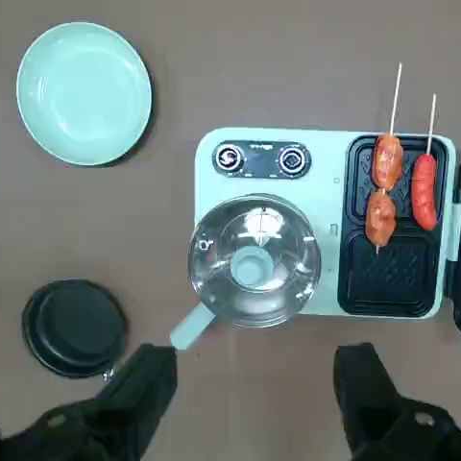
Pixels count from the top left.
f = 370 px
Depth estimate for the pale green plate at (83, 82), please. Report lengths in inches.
Roughly 21.6 inches.
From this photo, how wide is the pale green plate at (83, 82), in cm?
Roughly 19.9 centimetres.
